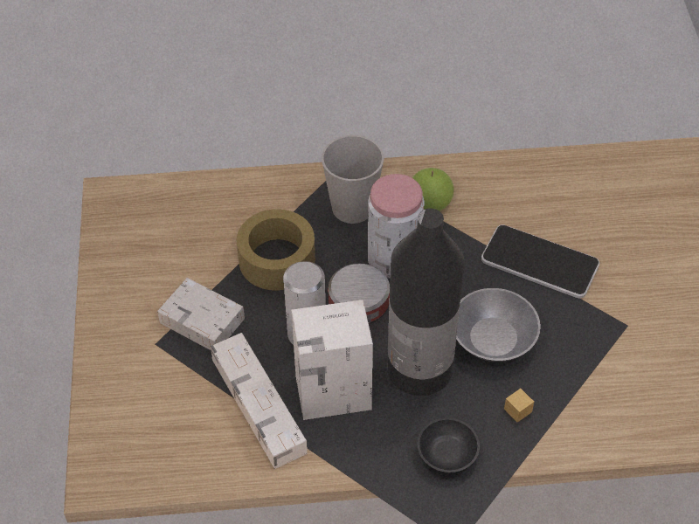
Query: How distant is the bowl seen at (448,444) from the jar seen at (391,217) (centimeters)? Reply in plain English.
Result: Measured point to point, the jar seen at (391,217) and the bowl seen at (448,444) are 31cm apart.
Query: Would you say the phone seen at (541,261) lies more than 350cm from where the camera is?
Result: No
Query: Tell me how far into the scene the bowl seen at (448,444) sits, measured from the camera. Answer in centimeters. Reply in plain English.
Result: The camera sees the bowl seen at (448,444) at a depth of 162cm.
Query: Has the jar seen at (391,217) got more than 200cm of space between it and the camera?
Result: No
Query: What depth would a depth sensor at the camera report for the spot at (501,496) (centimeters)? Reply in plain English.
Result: The camera is separated from the spot at (501,496) by 227cm.
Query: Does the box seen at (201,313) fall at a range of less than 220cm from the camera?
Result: Yes
